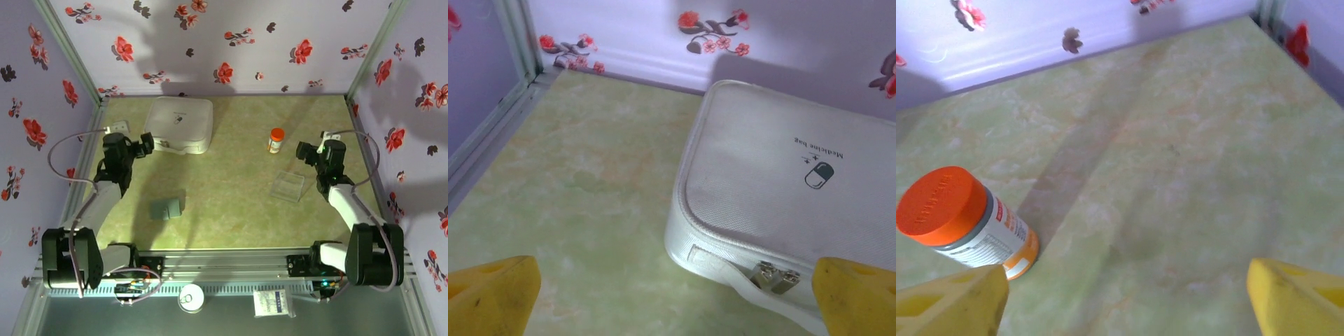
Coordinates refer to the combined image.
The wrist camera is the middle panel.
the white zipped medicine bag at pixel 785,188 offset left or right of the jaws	Right: 9.6 cm.
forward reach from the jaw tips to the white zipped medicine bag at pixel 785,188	13.6 cm.
